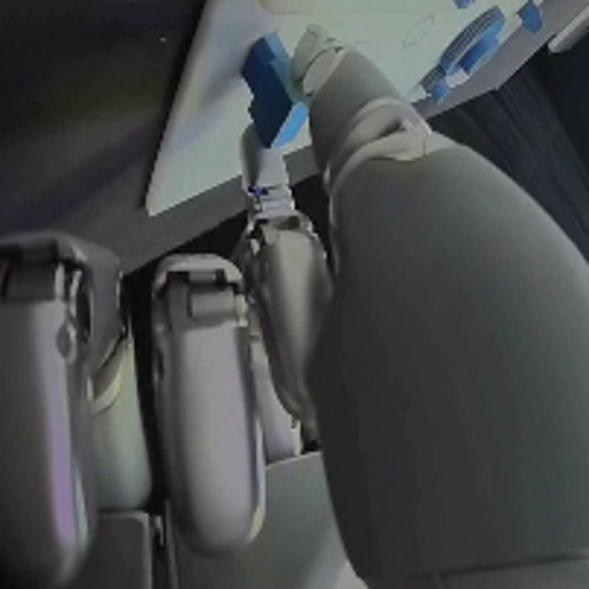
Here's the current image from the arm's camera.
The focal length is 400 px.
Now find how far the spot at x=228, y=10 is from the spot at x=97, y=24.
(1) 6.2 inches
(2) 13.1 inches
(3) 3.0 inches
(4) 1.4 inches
4
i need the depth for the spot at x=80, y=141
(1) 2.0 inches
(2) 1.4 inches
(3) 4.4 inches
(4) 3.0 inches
3
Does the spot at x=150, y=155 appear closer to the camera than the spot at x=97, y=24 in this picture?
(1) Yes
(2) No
2
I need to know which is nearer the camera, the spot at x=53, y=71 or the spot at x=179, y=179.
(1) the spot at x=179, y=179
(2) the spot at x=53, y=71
2
